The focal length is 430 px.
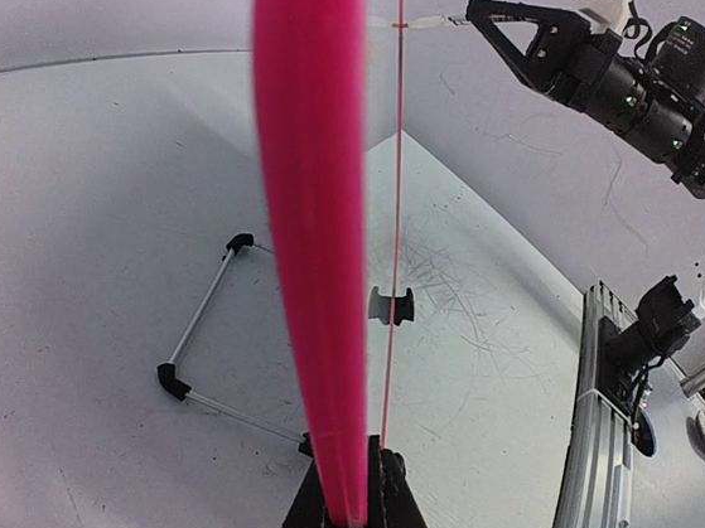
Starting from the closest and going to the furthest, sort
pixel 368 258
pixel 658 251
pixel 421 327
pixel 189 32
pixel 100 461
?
1. pixel 100 461
2. pixel 421 327
3. pixel 368 258
4. pixel 189 32
5. pixel 658 251

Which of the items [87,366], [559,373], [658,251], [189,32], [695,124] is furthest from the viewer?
[658,251]

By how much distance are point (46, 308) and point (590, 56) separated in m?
0.403

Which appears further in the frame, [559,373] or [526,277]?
[526,277]

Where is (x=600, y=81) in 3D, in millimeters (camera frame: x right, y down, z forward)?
(177, -128, 251)

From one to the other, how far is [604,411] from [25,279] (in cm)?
60.6

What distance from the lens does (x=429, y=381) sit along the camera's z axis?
37.1cm

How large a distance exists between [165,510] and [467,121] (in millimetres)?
716

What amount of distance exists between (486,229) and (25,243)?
1.952ft

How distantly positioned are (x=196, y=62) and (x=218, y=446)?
519 millimetres

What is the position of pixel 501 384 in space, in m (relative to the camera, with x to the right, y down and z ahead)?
(0.153, 0.126, 0.415)

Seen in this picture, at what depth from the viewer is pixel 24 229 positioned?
0.820 ft

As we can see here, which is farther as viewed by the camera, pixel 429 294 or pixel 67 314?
pixel 429 294

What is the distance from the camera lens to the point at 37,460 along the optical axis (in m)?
0.171

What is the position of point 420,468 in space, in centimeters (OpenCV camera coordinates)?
(5.2, 15.7, 30.2)

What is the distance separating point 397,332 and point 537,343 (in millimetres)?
226

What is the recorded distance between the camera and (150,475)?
0.203 meters

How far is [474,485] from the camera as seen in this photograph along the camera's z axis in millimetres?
312

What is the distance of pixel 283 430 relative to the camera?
0.266m

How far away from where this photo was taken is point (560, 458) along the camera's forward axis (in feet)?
1.256

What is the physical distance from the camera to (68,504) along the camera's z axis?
167 millimetres

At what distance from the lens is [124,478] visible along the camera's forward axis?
0.635 ft

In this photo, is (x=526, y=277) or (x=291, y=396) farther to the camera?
(x=526, y=277)
